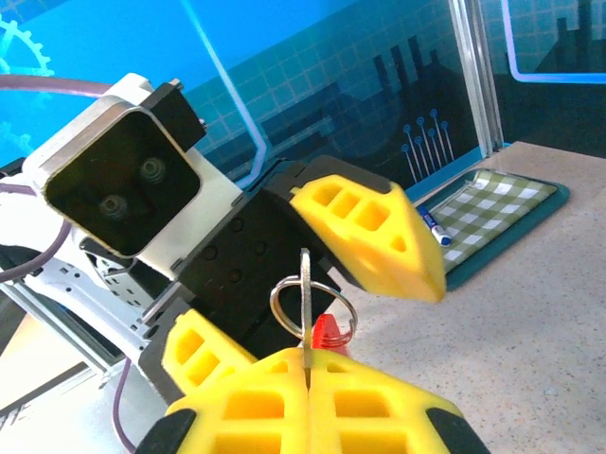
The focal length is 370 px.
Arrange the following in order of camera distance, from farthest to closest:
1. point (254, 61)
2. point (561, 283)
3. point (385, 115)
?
point (385, 115), point (254, 61), point (561, 283)

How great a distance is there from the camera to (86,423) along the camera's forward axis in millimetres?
682

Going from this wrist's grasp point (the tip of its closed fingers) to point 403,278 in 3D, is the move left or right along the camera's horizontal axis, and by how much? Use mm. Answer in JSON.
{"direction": "right", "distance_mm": 31}

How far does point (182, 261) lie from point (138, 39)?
23.62 inches

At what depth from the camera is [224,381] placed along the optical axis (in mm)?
73

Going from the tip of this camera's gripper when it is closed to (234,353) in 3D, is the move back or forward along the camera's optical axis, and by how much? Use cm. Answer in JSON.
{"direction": "forward", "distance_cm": 2.3}

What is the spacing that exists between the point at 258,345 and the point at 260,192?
0.068 meters

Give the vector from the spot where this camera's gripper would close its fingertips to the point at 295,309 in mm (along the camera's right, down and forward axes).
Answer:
(-5, 2, 79)

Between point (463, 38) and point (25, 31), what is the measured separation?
79.7 centimetres

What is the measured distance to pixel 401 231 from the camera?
11.6 cm

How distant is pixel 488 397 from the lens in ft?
1.391

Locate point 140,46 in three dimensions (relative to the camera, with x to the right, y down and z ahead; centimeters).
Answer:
(-27.3, -30.7, 61.2)

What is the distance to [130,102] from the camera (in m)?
0.124

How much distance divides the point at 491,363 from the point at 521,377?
0.115ft

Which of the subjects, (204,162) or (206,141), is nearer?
(204,162)

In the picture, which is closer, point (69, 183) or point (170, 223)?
point (69, 183)

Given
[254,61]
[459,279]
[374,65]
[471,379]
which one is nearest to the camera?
[471,379]

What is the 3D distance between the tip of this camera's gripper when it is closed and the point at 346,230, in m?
0.051

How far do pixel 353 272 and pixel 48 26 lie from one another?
668 mm

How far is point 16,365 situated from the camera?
35.74 inches

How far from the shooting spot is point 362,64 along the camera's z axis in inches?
29.22

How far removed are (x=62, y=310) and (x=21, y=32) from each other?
495mm

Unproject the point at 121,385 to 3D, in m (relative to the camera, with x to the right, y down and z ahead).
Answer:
(-0.220, 0.187, 0.443)

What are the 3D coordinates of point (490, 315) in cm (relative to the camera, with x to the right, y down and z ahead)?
(25.8, 11.7, 50.8)

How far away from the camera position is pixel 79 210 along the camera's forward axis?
0.124 meters

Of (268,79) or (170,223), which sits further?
(268,79)

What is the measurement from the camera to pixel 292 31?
2.225 ft
